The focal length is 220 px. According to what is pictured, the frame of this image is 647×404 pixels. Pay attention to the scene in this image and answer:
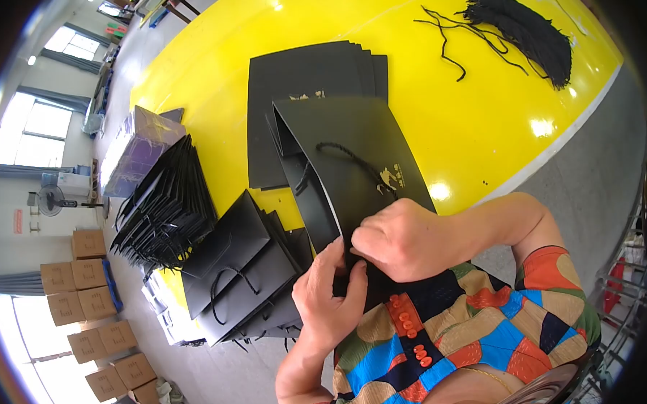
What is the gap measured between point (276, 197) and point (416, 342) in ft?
1.15

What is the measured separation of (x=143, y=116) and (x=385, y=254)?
566mm

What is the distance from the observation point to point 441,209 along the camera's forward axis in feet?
1.12

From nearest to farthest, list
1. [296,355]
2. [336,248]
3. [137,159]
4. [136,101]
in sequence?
1. [336,248]
2. [296,355]
3. [137,159]
4. [136,101]

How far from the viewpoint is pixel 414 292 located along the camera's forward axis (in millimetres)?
260

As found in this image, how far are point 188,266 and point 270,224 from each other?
267mm

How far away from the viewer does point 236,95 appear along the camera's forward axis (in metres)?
0.47

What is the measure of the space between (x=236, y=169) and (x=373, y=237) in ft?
1.22

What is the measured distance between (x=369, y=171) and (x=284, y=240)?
210 millimetres

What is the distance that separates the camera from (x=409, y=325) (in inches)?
8.65

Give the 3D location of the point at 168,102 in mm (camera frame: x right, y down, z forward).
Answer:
(-536, -351, 576)

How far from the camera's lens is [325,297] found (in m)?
0.19

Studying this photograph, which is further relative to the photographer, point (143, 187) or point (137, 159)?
point (137, 159)

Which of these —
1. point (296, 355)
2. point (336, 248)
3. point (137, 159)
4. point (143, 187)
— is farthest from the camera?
point (137, 159)

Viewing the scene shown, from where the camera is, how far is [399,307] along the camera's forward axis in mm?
251

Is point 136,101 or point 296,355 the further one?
point 136,101

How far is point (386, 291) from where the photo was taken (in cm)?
27.8

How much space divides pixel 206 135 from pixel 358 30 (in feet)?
1.48

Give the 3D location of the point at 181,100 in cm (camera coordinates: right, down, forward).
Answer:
(-44.7, -32.8, 54.5)

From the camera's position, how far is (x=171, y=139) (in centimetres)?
44.9

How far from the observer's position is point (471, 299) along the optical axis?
8.18 inches

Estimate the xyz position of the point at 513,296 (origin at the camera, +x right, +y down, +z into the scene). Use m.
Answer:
(0.219, 0.106, 0.166)

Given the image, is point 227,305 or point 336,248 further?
point 227,305
